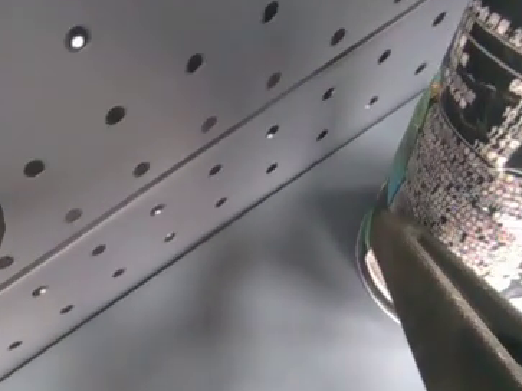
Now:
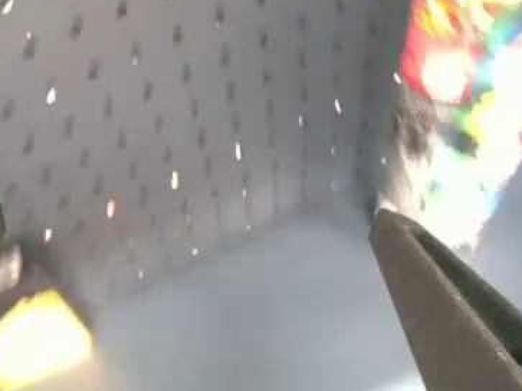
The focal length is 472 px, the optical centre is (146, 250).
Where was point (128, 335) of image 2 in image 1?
out of view
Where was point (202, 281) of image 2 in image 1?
[52, 385]
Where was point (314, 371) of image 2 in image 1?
out of view
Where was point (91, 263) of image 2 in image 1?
out of view
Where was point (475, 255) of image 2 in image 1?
out of view
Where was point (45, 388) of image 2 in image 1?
out of view
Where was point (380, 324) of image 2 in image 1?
out of view
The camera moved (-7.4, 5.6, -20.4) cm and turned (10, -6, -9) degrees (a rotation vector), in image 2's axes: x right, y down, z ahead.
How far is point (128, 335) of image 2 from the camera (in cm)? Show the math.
Same point in image 1: out of view, so can't triangulate
Depth by eye ~ 37.2 cm
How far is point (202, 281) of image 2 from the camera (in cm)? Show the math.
Same point in image 1: (52, 385)
Lens distortion: small
Without the rotation = (52, 385) rotated by (-10, 6, 9) degrees = (71, 462)
Shift in y = 462 - 281 = 181 px
Pixels from centre = 462 - 250 = 212 px
Depth = (focal length * move down - pixels from centre * move ahead) / shift = (472 * 5.6 - 212 * (-20.4)) / 181 = (2643.2 - (-4324.8)) / 181 = 6968 / 181 = 38.5 cm
